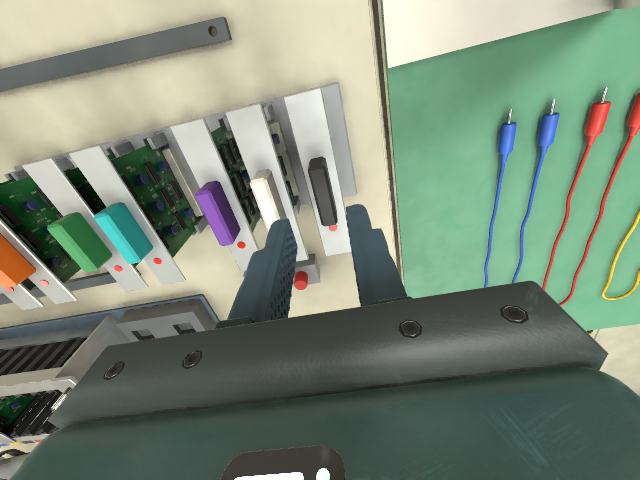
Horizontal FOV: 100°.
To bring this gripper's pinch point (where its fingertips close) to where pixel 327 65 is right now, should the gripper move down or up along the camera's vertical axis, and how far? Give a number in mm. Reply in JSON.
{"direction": "up", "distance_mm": 159}

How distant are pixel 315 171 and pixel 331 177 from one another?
0.03 metres

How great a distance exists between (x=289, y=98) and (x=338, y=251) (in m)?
0.12

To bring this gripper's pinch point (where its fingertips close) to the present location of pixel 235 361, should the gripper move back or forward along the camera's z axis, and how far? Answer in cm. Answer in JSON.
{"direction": "back", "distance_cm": 9.2}

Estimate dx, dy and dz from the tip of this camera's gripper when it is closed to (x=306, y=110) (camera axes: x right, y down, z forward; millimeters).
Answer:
(-9, -77, 22)

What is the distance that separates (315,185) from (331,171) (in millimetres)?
26

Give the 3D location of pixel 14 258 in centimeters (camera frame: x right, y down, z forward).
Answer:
(-26.4, 1.6, 23.3)

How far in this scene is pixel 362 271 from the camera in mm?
97

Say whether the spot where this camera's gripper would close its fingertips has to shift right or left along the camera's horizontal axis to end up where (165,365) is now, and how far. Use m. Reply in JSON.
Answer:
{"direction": "left", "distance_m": 0.037}

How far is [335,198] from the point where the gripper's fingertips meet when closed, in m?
0.06

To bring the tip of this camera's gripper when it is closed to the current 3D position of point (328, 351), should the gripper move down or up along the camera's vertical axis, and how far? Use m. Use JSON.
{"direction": "down", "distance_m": 0.031}

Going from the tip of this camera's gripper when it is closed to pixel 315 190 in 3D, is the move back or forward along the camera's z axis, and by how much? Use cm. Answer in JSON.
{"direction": "forward", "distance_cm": 2.7}

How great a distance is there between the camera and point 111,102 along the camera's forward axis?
27.6 centimetres

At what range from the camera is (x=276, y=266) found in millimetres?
112

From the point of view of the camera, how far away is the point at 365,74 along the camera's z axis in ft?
0.85

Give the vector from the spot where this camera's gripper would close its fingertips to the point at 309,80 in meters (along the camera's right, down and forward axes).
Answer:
(-0.011, -0.149, 0.111)

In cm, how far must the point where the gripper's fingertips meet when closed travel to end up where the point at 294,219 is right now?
6.9

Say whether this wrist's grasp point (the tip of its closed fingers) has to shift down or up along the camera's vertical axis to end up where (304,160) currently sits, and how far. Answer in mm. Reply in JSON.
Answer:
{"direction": "up", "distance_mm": 50}

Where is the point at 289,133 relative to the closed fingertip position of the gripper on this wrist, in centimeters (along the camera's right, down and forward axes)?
(-3.2, -10.5, 13.2)

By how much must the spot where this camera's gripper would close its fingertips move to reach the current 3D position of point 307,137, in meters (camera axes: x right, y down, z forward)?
(-0.009, -0.063, 0.031)
